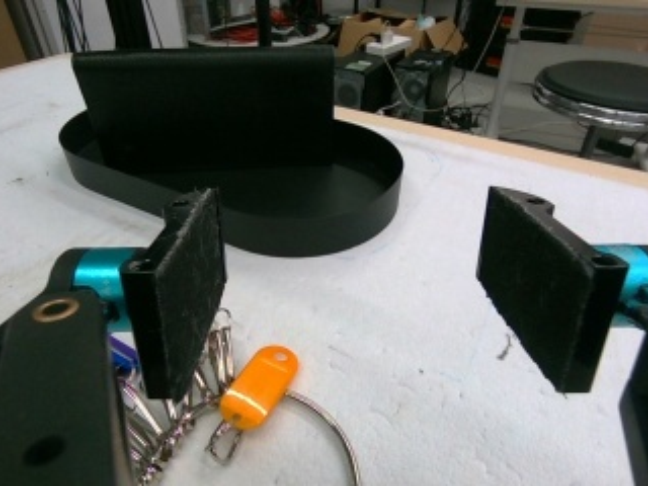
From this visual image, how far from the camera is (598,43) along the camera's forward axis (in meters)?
1.85

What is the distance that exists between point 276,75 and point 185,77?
0.07 metres

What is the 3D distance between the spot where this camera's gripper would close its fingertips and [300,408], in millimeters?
108

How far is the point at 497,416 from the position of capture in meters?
0.19

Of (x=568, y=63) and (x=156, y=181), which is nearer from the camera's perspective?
(x=156, y=181)

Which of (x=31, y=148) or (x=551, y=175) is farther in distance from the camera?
(x=31, y=148)

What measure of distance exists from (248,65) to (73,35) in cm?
114.7

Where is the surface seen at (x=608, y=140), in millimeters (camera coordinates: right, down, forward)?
(1174, -423, 1822)

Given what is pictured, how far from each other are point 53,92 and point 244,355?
19.02 inches

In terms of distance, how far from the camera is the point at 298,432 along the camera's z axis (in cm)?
18.6

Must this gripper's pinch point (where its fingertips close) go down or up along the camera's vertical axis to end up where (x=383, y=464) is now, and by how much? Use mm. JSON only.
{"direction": "down", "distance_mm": 82}

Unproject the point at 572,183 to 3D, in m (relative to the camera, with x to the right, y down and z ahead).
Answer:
(0.198, -0.048, 0.354)

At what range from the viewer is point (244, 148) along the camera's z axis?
357mm

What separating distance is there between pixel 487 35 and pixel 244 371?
2.89 metres

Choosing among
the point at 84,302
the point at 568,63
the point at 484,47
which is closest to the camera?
the point at 84,302

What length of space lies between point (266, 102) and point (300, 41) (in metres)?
2.73

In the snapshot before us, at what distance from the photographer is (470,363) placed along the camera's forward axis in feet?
0.71

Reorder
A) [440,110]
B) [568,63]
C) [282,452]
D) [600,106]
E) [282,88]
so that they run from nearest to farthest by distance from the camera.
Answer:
[282,452] < [282,88] < [600,106] < [568,63] < [440,110]

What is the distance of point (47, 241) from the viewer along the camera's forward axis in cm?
28.9

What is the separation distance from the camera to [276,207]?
1.059 feet

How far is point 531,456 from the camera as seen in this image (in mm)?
179

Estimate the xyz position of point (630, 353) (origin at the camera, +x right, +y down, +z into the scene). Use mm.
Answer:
(154, 56, 222)

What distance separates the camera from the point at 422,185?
352mm

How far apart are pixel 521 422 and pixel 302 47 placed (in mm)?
274

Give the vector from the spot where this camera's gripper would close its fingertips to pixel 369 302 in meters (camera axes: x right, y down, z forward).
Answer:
(0.018, 0.027, 0.135)

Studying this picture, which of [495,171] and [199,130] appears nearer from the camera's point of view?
[199,130]

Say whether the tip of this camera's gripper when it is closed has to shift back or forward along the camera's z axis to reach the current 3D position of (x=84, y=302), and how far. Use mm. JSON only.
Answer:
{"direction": "back", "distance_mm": 41}
